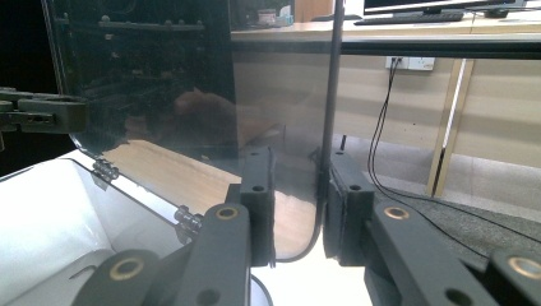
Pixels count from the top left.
Give me the range from the camera to the spot at x=213, y=92.
A: 0.229 m
B: 0.133 m
C: 0.045 m
D: 0.078 m
=> B: 0.133 m
Estimate the distance between the camera and the spot at x=88, y=72.
A: 0.127 m
B: 0.204 m
=> B: 0.204 m
depth from camera for the spot at x=366, y=83
A: 0.554 m
B: 1.205 m
=> B: 1.205 m
If I'm looking through this camera, how far away is the spot at x=500, y=27?
A: 0.878 m
B: 0.602 m
=> A: 0.878 m
Would you say the spot at x=86, y=46 lies more than 0.3 m from where the camera is?
A: No
B: Yes
=> A: No
